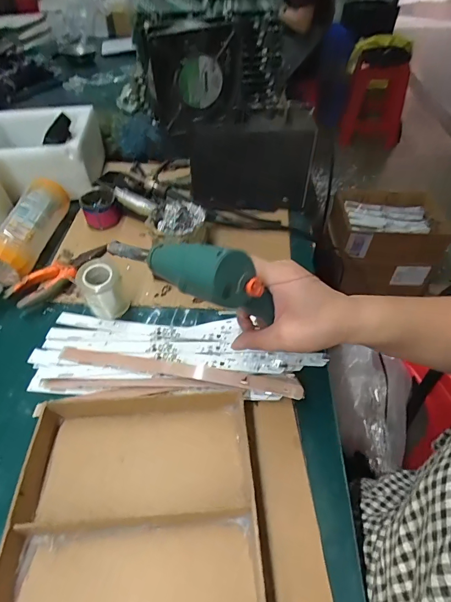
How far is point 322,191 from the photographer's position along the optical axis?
1.930m

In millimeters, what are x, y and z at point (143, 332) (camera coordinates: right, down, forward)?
(-103, 39, 457)

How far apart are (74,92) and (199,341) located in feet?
3.030

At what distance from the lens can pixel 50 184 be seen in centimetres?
56.3

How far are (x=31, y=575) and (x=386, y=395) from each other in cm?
70.9

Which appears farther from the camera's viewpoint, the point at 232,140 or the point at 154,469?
the point at 232,140

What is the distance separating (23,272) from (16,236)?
0.173ft

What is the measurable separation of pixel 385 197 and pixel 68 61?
122.1 cm

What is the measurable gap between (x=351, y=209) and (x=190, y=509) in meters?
1.227

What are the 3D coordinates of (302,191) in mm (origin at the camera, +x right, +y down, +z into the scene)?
(123, -174, 584)

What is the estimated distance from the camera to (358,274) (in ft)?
4.325

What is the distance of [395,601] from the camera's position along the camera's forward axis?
0.835ft

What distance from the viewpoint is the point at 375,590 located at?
0.924ft

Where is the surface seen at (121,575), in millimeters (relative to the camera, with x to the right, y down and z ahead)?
(-86, 228, 303)

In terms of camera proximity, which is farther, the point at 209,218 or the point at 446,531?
the point at 209,218

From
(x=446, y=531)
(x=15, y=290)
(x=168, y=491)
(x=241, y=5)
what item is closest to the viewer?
(x=446, y=531)

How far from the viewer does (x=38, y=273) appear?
19.88 inches

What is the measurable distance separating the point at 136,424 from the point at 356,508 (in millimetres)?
263

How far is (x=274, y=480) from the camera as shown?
34.6 cm

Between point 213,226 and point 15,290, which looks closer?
point 15,290

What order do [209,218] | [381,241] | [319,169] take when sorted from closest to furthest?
1. [209,218]
2. [381,241]
3. [319,169]

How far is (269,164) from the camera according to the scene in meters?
0.557

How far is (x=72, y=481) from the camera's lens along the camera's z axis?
1.140ft
